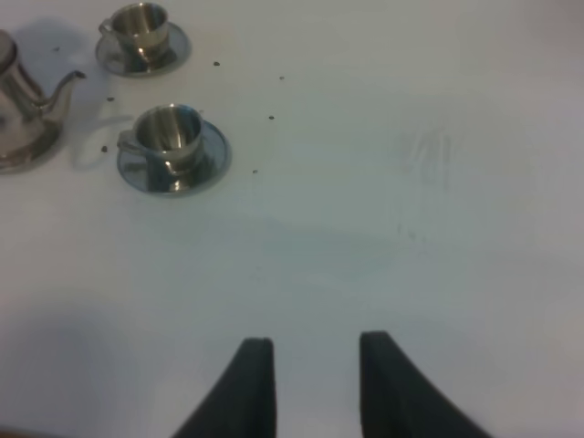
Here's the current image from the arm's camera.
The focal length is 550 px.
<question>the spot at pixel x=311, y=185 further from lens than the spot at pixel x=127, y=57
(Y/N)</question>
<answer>N</answer>
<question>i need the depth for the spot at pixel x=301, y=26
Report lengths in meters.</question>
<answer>0.648 m</answer>
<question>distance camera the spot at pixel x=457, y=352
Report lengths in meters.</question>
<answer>0.397 m</answer>
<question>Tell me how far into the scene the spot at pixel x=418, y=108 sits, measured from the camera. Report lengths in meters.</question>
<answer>0.559 m</answer>
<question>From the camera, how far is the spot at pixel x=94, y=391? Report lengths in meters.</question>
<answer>0.094 m</answer>
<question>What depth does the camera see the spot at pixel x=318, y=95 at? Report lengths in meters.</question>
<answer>0.572 m</answer>
